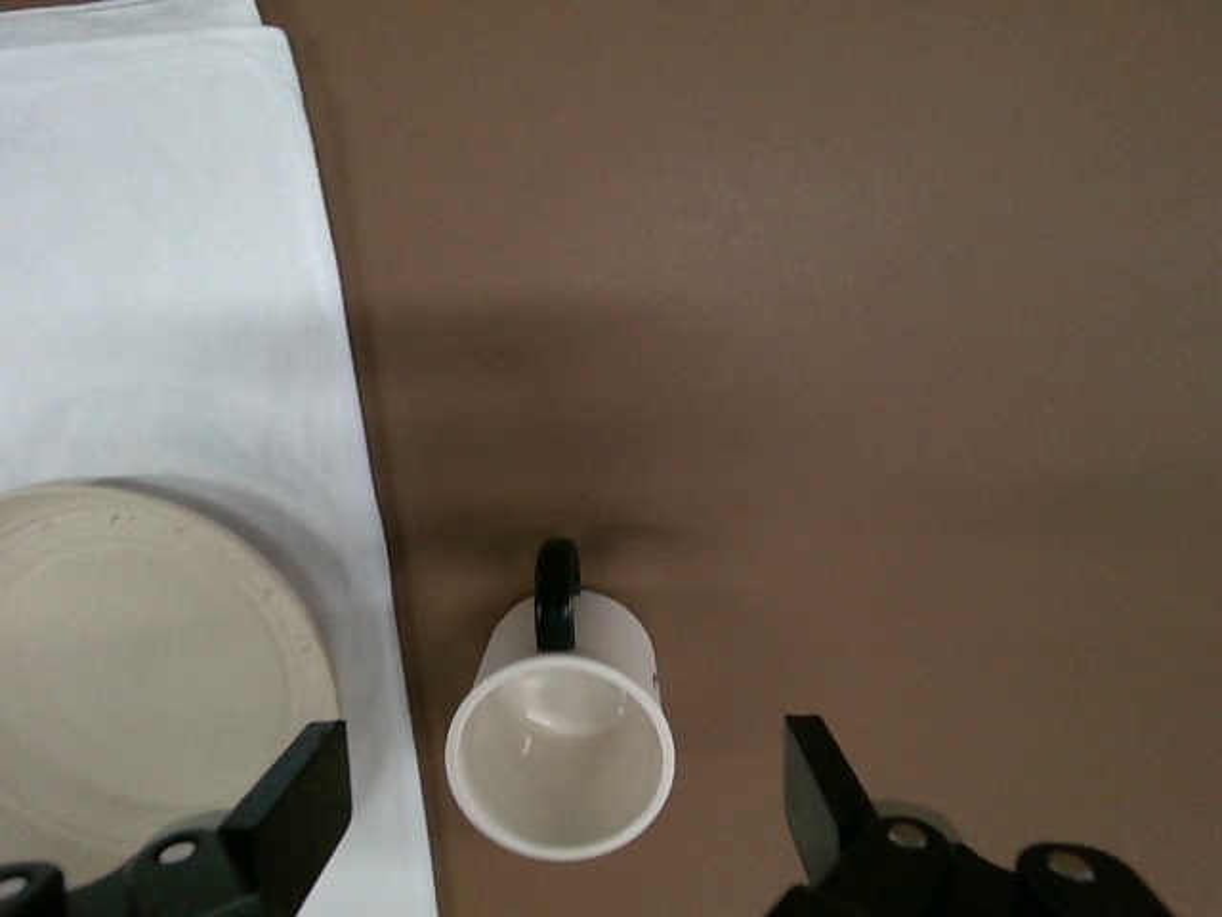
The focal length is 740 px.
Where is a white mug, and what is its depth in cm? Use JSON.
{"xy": [562, 744], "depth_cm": 38.7}
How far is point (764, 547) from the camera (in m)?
0.37
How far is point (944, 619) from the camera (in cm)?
37.4
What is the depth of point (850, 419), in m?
0.35
